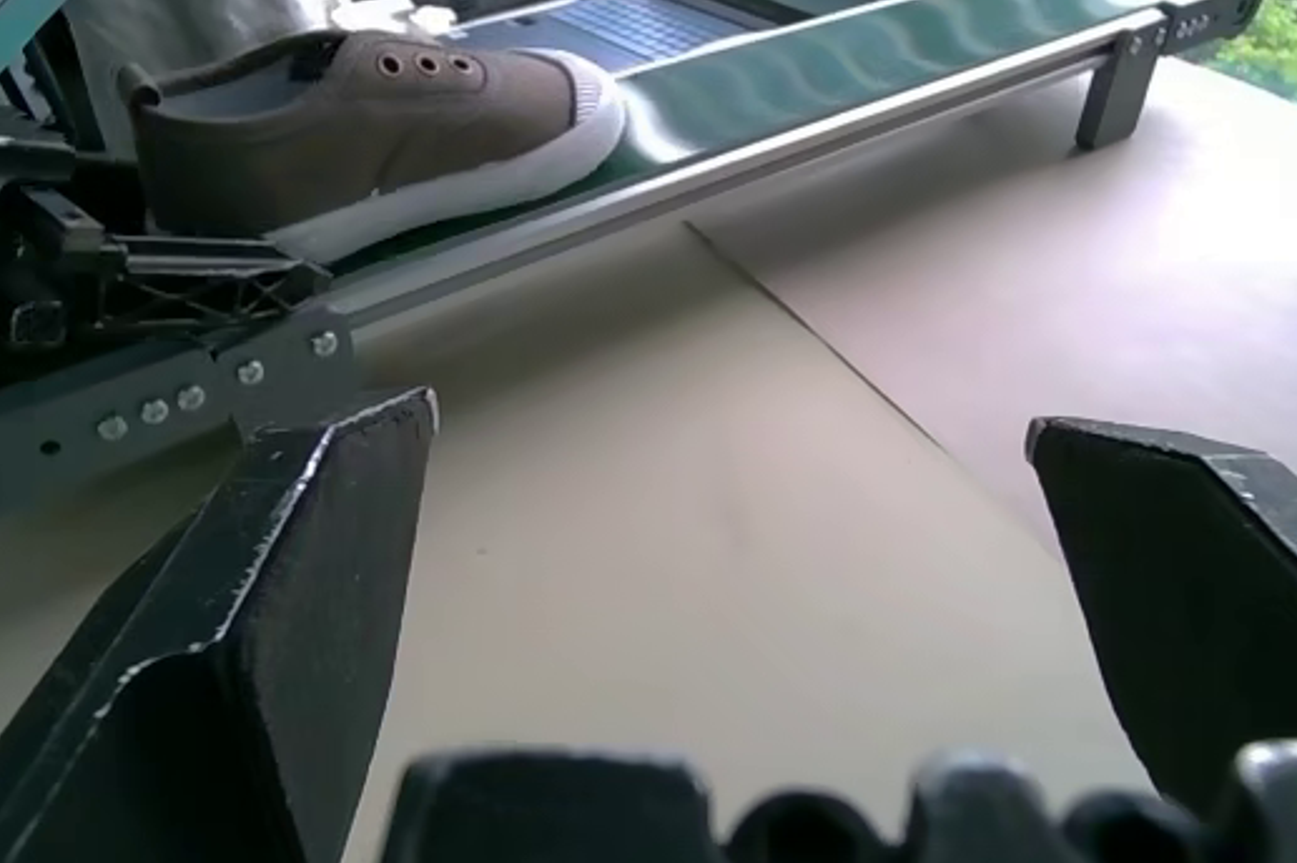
In mm, what is the displacement from the camera's optical center to the conveyor? Use the axes x right, y down, z forward.
Answer:
-133, 10, 225
How many mm is the shoe from the camera along each axis? The axes are x right, y down, z forward; give signed x, y, z.
Answer:
-84, -60, 247
